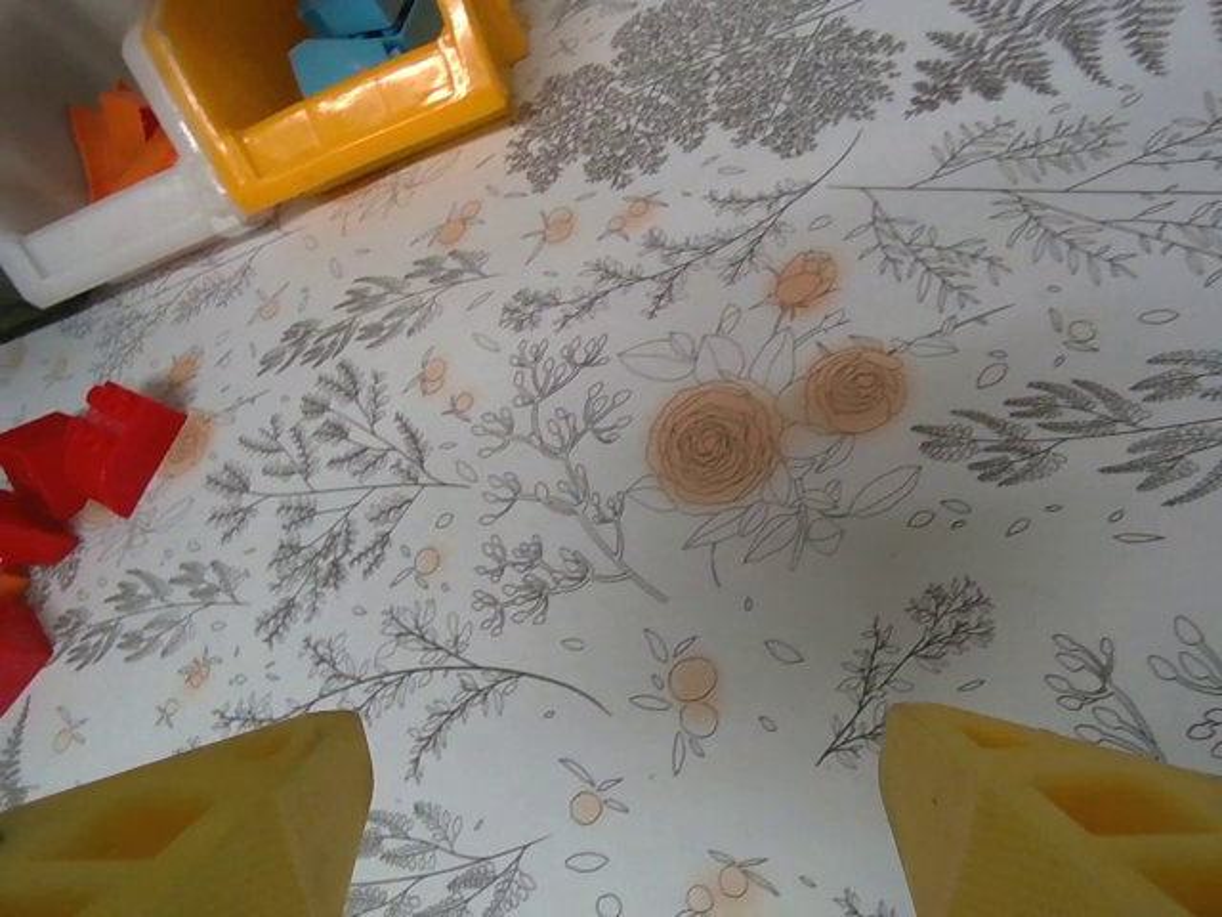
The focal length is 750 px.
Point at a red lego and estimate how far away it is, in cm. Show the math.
Pixel: (121, 440)
Opposite edges: (86, 496), (143, 396)
Apparent span = √((143 - 86)² + (496 - 396)²) = 115 px
Physical span ≈ 4.6 cm
Depth = focal length · physical span / apparent span = 750 · 4.6 / 115 = 30.0 cm
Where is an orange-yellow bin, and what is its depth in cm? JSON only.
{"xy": [277, 148], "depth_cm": 27.8}
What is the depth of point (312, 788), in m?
0.079
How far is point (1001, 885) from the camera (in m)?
0.067
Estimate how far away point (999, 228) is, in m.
0.204
